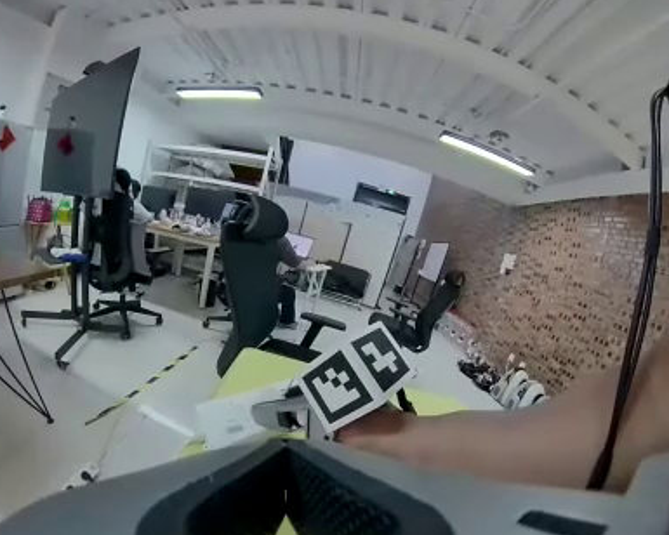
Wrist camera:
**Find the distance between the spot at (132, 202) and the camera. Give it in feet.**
4.8

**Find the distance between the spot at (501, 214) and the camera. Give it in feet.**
14.4

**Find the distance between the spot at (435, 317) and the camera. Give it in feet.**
7.6

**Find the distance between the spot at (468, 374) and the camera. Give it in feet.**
9.9

